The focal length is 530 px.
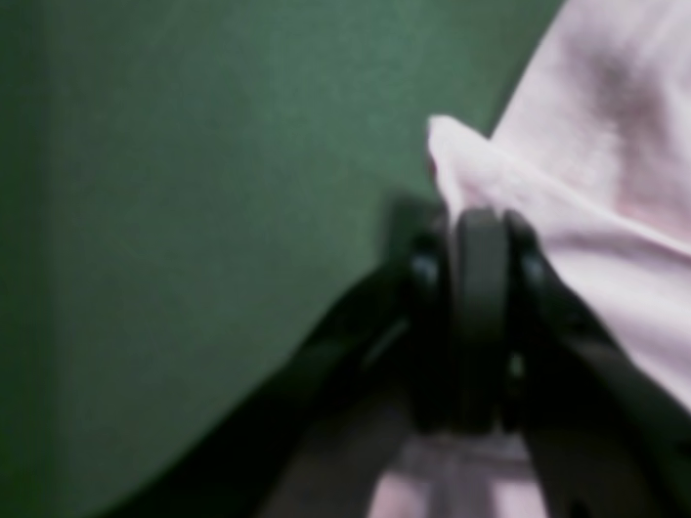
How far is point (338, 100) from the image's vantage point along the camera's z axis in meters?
0.15

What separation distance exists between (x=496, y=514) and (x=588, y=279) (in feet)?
0.18

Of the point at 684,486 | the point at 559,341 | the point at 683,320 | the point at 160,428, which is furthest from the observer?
the point at 160,428

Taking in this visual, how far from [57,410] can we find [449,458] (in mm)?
95

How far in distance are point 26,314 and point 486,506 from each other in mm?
121

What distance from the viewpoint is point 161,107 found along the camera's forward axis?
158 mm

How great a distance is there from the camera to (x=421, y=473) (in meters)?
0.11

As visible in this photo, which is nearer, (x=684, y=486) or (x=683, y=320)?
(x=684, y=486)

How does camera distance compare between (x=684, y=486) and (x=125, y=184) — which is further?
(x=125, y=184)

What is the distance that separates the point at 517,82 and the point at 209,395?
112 mm

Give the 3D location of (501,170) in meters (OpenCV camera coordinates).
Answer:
(0.038, -0.021, 0.124)

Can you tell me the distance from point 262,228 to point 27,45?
0.294ft

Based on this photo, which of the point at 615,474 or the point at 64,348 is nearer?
the point at 615,474

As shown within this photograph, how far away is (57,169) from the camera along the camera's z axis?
16.0cm

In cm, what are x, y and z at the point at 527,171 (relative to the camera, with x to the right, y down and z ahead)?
(4.4, -2.1, 12.3)

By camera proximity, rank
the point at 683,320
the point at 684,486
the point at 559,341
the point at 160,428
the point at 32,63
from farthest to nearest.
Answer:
the point at 32,63 > the point at 160,428 > the point at 683,320 > the point at 559,341 > the point at 684,486

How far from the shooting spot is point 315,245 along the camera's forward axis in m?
0.14

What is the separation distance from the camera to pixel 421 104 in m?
0.14

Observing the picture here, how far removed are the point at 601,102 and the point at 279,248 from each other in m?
0.09

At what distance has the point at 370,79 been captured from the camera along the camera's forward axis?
0.483 feet

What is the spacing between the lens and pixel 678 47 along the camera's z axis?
0.401 feet

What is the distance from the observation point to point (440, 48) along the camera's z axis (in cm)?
14.6

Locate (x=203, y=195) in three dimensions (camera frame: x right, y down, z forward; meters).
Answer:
(-0.035, -0.016, 0.149)
